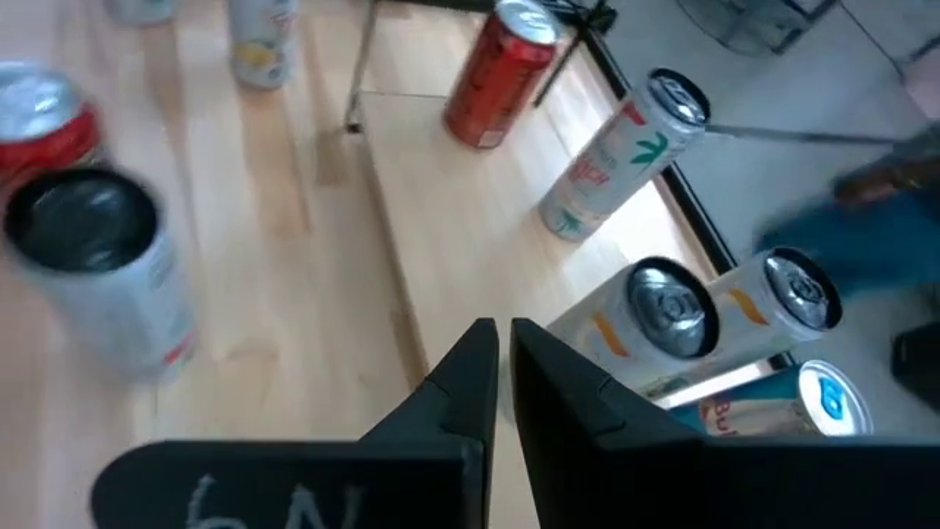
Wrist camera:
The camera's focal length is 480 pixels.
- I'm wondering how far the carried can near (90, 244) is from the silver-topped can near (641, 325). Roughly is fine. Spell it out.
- twenty-four centimetres
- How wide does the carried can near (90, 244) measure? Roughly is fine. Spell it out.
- six centimetres
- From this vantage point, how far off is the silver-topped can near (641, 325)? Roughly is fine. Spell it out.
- twenty-two centimetres
